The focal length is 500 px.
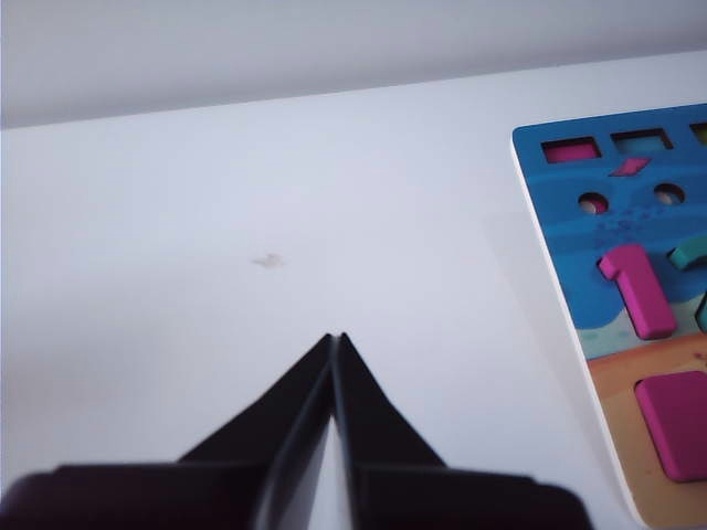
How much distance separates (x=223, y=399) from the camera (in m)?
0.224

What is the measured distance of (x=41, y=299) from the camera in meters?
0.298

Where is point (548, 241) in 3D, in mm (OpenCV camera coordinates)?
(82, -11, 223)

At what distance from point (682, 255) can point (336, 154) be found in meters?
0.270

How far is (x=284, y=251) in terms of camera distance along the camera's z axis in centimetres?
31.0

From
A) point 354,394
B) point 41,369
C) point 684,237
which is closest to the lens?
point 354,394

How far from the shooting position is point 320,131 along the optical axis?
1.456 feet

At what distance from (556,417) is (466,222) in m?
0.144

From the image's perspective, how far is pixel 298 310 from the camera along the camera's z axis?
0.871 feet

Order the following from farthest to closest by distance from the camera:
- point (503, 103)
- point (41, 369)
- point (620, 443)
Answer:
point (503, 103) → point (41, 369) → point (620, 443)

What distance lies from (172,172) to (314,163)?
0.386 ft

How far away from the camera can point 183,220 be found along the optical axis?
35.4 cm

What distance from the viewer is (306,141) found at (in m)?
0.431

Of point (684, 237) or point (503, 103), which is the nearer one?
point (684, 237)

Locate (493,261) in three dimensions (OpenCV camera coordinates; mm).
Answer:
(72, -3, 278)

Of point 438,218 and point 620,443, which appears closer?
point 620,443

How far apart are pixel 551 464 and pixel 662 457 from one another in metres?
0.036

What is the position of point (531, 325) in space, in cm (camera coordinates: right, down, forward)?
(8.0, 2.8, 23.6)

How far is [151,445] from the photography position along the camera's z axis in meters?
0.209

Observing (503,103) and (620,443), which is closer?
(620,443)

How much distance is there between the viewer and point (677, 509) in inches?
6.40

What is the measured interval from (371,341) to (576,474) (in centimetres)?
10.2

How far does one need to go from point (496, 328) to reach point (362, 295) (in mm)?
72
